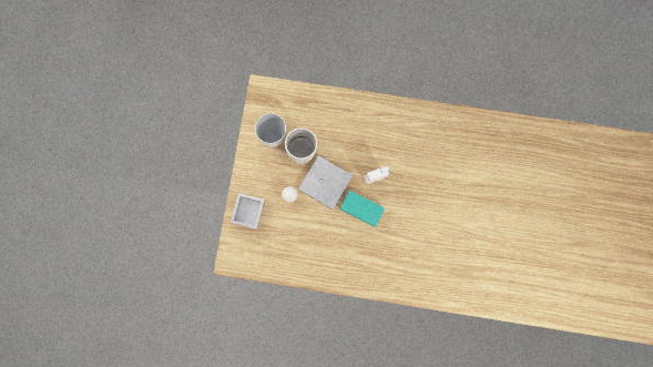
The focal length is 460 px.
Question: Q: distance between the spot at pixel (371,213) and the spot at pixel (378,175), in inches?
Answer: about 4 in

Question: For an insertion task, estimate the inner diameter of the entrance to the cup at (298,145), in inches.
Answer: about 3 in

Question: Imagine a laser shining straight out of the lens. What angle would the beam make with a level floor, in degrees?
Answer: about 81°

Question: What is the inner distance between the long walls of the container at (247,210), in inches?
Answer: about 2 in

